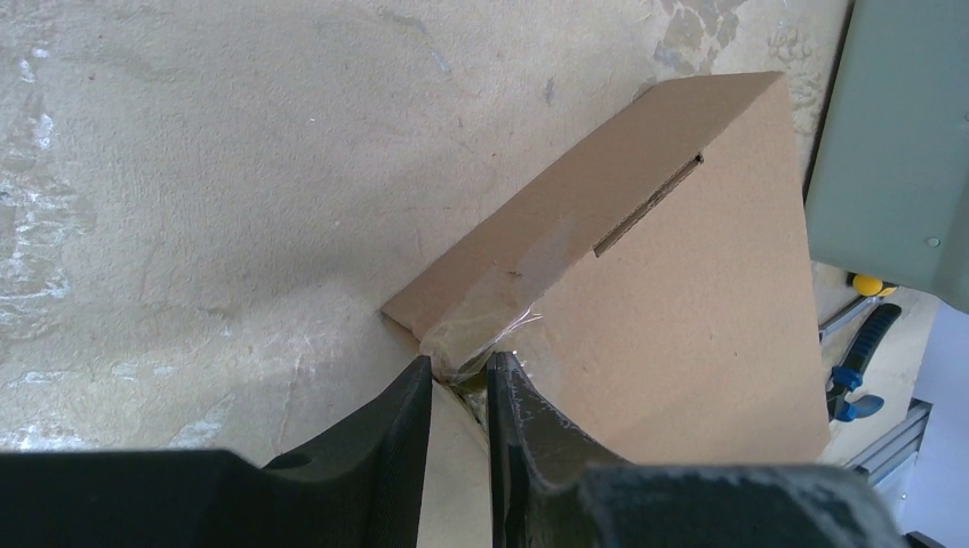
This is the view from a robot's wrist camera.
> Range to the brown cardboard express box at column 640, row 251?
a) 5.4 cm
b) 9.7 cm
c) 17.2 cm
c
> How far should the hand move laterally to line up with the brown cardboard express box?
a) right: 6.0 cm
b) left: 6.0 cm
a
